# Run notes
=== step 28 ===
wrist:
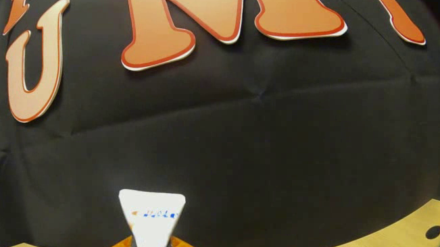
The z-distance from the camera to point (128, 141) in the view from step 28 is 0.293 m.
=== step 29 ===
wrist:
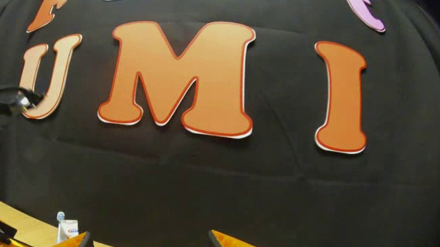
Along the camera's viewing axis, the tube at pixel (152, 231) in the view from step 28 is 0.122 m out.
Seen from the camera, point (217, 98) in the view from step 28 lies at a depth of 0.280 m.
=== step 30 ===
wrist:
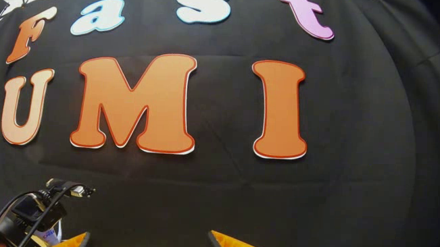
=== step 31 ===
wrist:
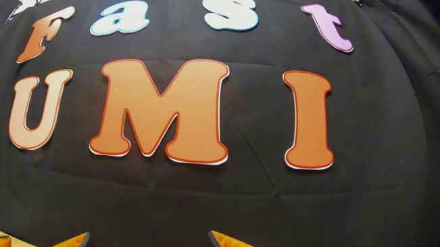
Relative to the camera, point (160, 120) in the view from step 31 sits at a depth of 0.504 m.
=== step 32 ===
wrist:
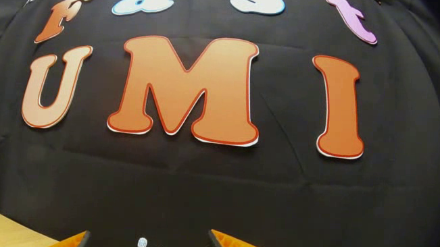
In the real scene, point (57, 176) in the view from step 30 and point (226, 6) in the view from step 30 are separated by 0.808 m, point to point.
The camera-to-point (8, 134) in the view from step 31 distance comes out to 0.479 m.
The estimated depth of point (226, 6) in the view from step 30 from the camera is 0.620 m.
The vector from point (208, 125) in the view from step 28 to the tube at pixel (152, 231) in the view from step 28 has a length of 0.179 m.
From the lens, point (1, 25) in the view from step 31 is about 0.536 m away.
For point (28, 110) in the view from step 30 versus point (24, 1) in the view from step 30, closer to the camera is point (28, 110) in the view from step 30.
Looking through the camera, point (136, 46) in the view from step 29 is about 0.465 m away.
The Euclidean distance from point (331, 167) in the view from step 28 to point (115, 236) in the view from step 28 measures 0.363 m.
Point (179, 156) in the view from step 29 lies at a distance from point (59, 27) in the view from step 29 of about 0.623 m.
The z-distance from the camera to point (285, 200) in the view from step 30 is 0.512 m.
